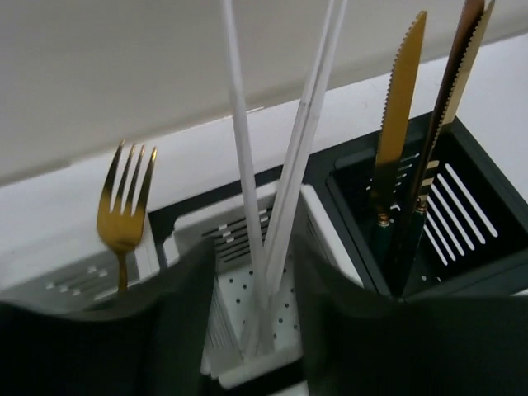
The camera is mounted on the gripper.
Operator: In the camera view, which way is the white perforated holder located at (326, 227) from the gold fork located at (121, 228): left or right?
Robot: right
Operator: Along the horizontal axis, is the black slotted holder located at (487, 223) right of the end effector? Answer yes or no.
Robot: yes
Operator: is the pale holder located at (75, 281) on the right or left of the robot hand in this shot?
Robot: left
